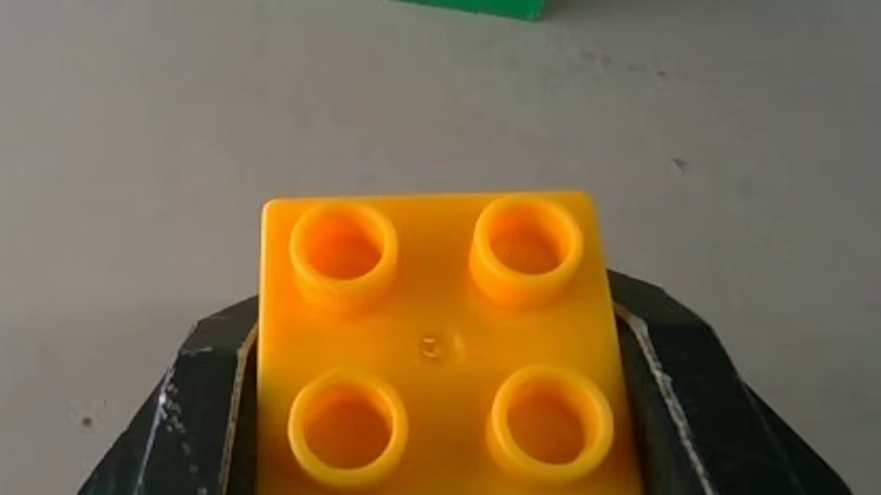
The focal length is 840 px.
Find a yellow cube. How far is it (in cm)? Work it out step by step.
Position in the image: (444, 372)
Opposite edges: (257, 392), (622, 384)
Size in pixels = sqrt((622 - 257)^2 + (392 - 384)^2) = 365 px
True size ≈ 3.3 cm
Distance from the camera = focal length * true size / size in pixels = 840 * 3.3 / 365 = 7.6 cm
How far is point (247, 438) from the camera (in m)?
0.073
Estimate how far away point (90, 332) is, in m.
0.139
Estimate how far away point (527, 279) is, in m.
0.076
